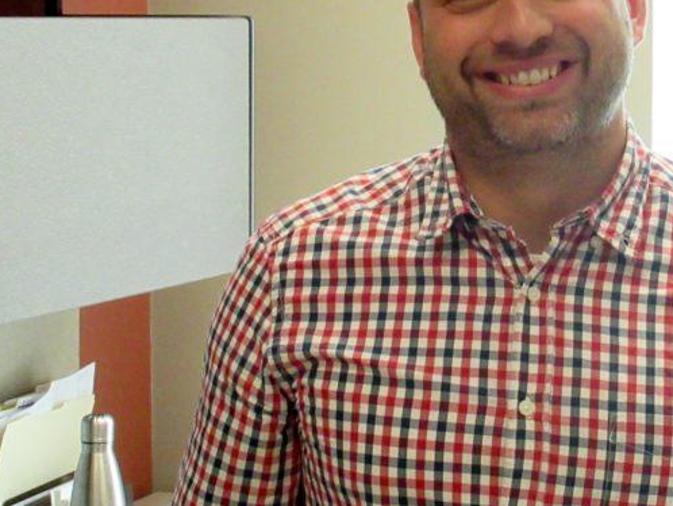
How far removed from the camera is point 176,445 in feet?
10.4

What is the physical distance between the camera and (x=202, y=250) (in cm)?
258

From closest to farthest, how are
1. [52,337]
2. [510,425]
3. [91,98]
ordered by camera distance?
[510,425]
[91,98]
[52,337]

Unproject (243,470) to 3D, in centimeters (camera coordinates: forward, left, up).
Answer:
(156, 9, -20)

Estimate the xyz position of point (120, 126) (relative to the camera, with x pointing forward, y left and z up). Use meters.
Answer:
(2.36, 0.30, 0.17)

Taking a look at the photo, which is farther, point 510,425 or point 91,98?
point 91,98

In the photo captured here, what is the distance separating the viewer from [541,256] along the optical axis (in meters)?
1.53

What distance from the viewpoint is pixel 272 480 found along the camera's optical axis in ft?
5.14

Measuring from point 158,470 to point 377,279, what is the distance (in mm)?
1700

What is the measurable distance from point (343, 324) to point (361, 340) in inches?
0.9

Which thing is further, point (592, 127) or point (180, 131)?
point (180, 131)

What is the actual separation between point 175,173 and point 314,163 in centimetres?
60

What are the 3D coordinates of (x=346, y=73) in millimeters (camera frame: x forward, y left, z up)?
(3021, -18, 315)

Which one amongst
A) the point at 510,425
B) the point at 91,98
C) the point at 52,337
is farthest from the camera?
the point at 52,337

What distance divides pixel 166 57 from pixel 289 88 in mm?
623

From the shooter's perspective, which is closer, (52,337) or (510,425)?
(510,425)

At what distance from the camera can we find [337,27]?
3019 mm

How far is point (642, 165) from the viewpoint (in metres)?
1.59

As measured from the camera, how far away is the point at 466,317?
60.5 inches

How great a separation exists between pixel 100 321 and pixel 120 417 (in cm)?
19

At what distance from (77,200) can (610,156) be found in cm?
90

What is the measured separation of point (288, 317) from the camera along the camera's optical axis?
1573 millimetres

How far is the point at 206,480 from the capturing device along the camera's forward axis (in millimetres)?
1568
